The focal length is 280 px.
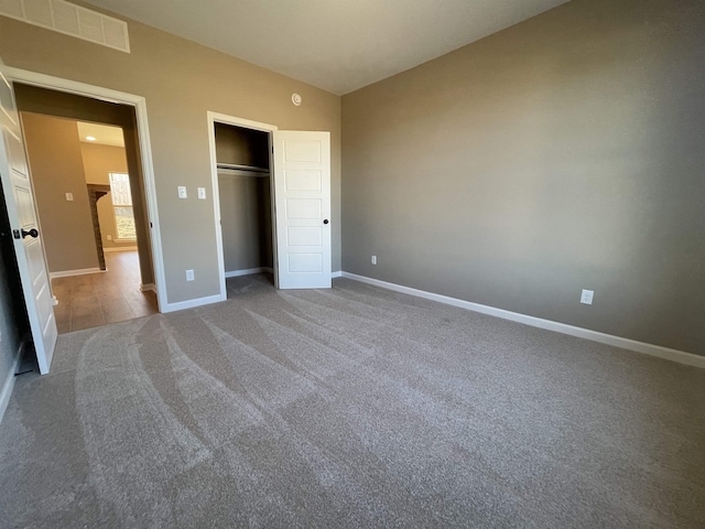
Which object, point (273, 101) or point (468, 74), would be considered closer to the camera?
point (468, 74)

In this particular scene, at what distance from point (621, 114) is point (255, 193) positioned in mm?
4757

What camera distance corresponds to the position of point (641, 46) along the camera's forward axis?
2047 mm

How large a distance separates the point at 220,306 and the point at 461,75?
12.0 ft

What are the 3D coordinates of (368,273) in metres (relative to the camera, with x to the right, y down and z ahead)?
(0.25, 0.14, 4.34)

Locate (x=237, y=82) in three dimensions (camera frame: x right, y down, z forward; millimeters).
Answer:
(-1340, -2122, 3285)

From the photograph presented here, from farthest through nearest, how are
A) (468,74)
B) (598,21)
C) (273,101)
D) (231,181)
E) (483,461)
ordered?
1. (231,181)
2. (273,101)
3. (468,74)
4. (598,21)
5. (483,461)

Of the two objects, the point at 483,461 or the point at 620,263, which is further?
the point at 620,263

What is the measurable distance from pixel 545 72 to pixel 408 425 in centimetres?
303

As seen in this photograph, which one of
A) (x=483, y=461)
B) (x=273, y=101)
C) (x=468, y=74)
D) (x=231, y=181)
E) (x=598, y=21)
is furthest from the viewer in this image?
(x=231, y=181)

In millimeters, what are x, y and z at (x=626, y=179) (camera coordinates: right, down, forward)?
(2129, -664, 2195)

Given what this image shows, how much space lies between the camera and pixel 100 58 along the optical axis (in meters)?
2.49

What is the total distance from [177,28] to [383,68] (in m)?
2.18

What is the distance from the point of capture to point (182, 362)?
2096mm

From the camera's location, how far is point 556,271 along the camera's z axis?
259 centimetres

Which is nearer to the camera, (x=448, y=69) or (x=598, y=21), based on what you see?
(x=598, y=21)

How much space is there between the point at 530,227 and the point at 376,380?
6.83 ft

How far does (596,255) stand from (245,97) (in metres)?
3.97

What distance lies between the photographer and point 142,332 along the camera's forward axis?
2.61 meters

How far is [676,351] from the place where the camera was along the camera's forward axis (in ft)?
7.02

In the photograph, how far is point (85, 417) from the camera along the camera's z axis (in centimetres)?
155

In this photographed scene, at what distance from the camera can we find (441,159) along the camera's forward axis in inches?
128

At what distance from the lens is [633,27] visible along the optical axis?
2.06 meters
